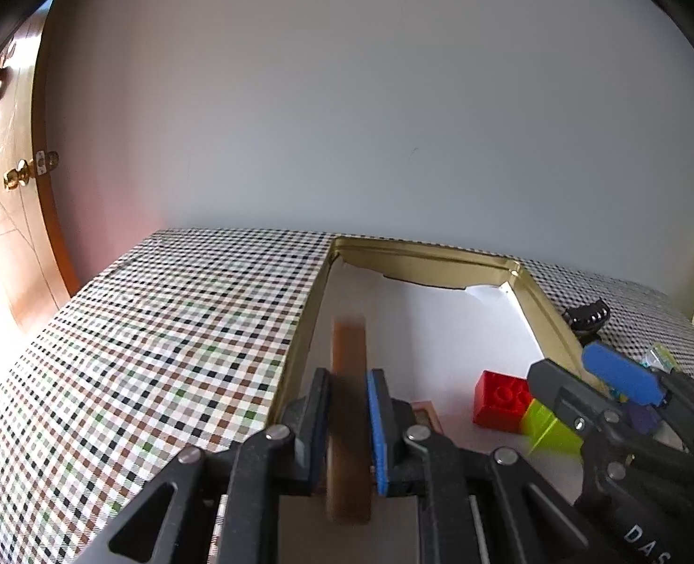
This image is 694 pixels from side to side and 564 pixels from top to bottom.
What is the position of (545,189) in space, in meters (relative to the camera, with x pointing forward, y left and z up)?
(0.350, -0.303, 0.150)

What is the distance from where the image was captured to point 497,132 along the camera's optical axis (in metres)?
0.327

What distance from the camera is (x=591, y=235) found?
0.362m

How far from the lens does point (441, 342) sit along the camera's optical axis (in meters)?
0.216

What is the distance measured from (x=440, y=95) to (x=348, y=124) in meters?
0.135

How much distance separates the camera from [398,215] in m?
0.411

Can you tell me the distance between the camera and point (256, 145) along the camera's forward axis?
383mm

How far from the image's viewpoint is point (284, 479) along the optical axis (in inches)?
2.39

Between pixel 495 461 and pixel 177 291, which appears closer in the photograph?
pixel 495 461

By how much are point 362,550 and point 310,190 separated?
1.365ft

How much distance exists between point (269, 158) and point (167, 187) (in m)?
0.210

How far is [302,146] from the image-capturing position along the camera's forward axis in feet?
1.244

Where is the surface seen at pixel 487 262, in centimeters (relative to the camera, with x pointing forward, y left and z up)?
(26.7, -14.2, 2.1)

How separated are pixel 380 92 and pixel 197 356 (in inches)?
14.79

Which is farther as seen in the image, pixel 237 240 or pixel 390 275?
pixel 237 240

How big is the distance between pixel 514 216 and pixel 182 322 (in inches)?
17.87

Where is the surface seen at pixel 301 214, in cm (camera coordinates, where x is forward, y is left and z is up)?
(43.0, 6.9, 10.4)

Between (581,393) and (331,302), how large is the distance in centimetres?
19.3

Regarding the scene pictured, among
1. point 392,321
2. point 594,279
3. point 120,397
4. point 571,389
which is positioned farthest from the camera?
point 594,279

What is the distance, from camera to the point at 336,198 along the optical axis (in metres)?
0.412

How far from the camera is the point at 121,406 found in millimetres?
143

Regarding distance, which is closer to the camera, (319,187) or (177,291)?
(177,291)

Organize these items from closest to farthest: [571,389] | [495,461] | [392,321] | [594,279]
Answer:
[495,461], [571,389], [392,321], [594,279]
